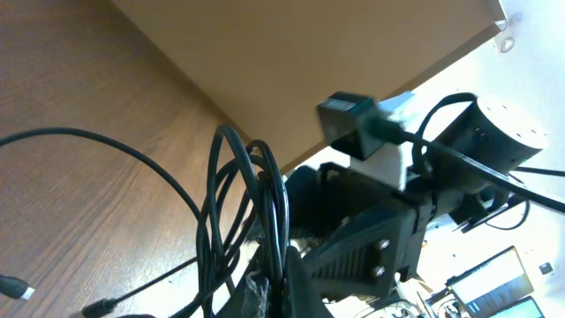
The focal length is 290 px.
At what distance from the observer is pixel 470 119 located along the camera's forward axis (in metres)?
0.21

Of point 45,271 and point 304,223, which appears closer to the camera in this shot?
point 304,223

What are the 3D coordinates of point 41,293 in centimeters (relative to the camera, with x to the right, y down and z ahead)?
(-21.8, 12.1, 25.6)

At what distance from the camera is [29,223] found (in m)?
0.28

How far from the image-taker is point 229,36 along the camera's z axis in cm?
78.8

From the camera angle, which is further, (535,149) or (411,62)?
(411,62)

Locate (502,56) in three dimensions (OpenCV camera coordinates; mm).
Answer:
(1516, -717, 1960)

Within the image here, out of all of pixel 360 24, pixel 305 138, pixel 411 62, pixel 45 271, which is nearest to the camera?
pixel 45 271

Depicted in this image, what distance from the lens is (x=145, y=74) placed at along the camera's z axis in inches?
25.38

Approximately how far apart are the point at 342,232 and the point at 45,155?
1.188ft

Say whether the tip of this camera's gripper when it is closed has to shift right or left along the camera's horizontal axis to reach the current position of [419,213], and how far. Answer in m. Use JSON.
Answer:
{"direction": "right", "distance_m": 0.091}

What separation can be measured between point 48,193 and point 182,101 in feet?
1.45

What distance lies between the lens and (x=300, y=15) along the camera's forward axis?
29.84 inches

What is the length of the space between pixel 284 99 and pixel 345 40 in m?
0.24

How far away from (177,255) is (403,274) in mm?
316

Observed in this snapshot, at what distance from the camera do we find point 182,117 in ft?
2.17

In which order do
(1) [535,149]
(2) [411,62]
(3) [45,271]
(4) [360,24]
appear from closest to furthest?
(1) [535,149] < (3) [45,271] < (4) [360,24] < (2) [411,62]

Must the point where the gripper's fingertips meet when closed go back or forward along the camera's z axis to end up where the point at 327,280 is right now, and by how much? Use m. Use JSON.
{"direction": "forward", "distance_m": 0.078}

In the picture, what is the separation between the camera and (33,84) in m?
0.38

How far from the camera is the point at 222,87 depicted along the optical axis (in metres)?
0.86

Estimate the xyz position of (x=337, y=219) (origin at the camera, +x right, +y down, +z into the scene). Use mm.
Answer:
(46, 50, 242)

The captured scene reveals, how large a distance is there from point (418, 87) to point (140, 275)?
0.84 meters

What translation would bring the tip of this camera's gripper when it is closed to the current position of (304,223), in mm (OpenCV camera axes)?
(18, 20, 143)

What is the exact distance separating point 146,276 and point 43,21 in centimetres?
46.2

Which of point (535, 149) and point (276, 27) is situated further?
point (276, 27)

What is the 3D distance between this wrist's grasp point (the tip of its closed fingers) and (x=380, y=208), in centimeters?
10.8

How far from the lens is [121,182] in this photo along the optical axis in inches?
15.95
